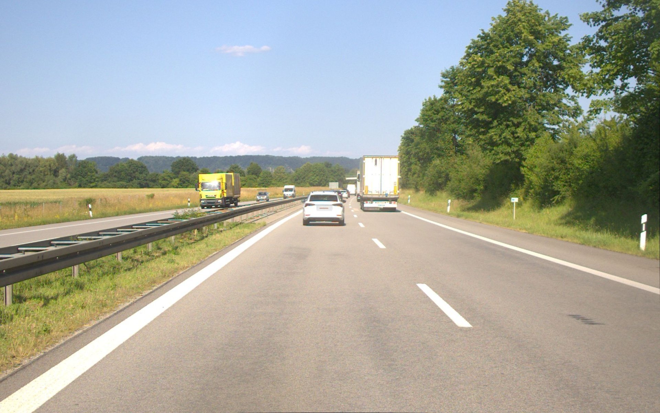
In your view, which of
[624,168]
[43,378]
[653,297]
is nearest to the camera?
[43,378]

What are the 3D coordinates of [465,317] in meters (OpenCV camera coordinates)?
(1.64, 1.36, 14.04)

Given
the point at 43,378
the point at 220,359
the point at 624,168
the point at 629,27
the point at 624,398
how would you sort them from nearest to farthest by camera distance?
the point at 624,398
the point at 43,378
the point at 220,359
the point at 629,27
the point at 624,168

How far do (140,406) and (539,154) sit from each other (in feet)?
200

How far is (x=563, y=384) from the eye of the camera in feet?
30.7

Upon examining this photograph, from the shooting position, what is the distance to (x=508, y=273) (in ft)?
70.4

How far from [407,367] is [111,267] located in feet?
35.5

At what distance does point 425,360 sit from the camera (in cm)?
1063

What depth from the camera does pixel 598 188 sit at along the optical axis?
52.3 m

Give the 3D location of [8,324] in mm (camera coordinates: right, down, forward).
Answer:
(-3360, 1278, 12405)

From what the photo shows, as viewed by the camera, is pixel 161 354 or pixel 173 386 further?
pixel 161 354

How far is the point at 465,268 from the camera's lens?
22.9 meters

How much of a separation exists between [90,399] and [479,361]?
143 inches

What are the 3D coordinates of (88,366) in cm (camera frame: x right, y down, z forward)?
(-204, 138, 1001)

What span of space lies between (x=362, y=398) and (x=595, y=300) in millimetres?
8630

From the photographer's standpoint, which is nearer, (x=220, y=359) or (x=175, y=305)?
(x=220, y=359)

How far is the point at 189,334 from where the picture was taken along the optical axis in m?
12.2

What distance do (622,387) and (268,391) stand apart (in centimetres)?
279

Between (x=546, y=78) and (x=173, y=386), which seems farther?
(x=546, y=78)

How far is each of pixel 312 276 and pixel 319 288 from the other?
2159 millimetres

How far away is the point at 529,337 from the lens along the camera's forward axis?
12.1 m

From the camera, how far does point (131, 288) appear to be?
674 inches

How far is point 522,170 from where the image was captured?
77.7m
